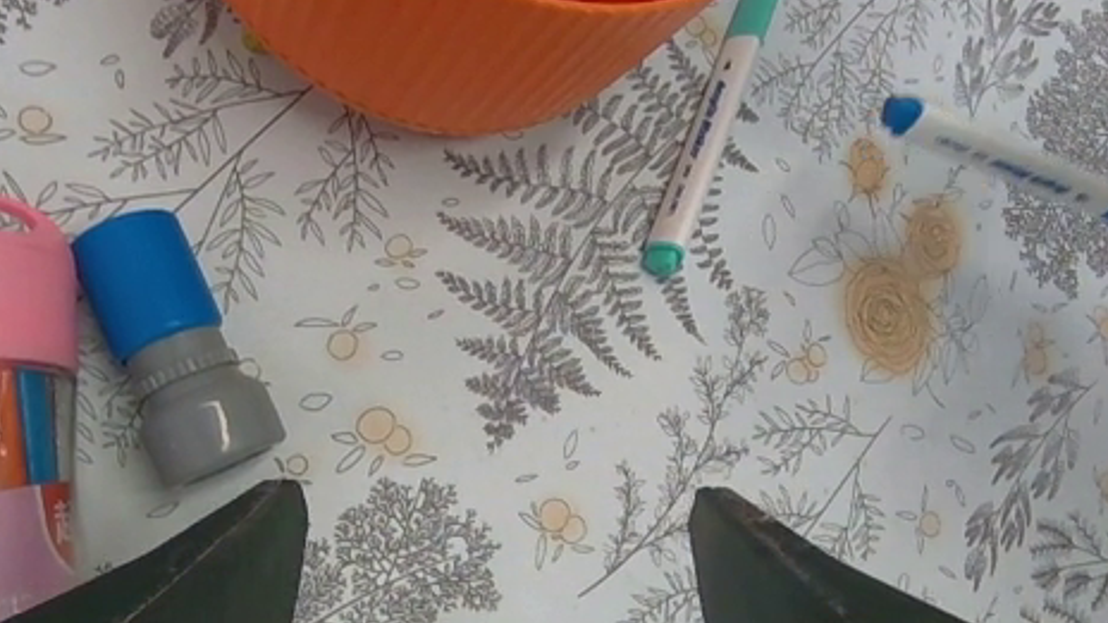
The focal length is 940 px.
Which should a helper touch first if told to work through the objects from left to right in this photo, the orange cup or the blue cap seen at (x=137, y=270)?
the blue cap

Tap the orange cup on its right side, camera view. Does the orange cup end up closer or farther, relative to the blue cap seen at (x=137, y=270)?
closer

